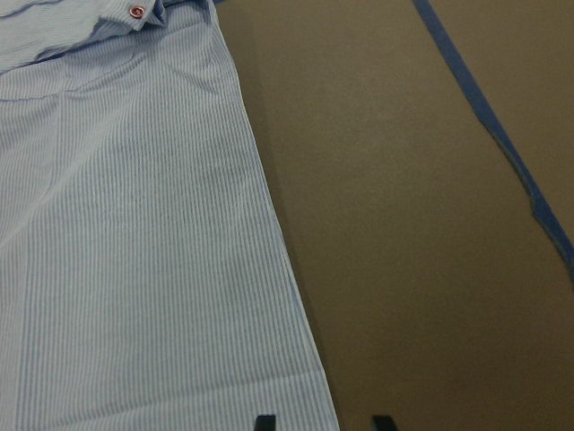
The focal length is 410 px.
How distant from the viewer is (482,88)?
0.810ft

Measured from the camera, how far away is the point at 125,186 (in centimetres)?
26.8

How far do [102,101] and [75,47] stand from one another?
6.8cm

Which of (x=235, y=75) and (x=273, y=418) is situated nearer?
(x=273, y=418)

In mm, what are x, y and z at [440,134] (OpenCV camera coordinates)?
(88, -46, 239)

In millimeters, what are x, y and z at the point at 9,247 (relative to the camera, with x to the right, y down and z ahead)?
(-177, 21, 263)

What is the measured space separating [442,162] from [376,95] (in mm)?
63

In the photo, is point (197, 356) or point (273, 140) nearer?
point (197, 356)

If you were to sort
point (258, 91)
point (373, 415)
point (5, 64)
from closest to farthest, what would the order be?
point (373, 415) < point (258, 91) < point (5, 64)

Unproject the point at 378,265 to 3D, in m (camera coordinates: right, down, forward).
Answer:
(0.046, 0.026, 0.212)

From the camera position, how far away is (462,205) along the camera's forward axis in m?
0.217

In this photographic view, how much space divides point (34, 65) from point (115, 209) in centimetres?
17.9

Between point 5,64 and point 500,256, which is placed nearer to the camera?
point 500,256

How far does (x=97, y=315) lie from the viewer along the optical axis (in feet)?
0.762

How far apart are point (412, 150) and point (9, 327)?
0.830 ft

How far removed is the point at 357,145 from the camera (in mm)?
248

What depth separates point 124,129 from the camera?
0.291 meters

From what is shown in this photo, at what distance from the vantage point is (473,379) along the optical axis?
180mm

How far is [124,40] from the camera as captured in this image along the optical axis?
339mm

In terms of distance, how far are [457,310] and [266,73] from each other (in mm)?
197

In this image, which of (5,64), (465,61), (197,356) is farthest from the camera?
(5,64)

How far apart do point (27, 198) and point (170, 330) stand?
0.150 metres

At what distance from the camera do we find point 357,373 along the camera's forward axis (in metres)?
0.191
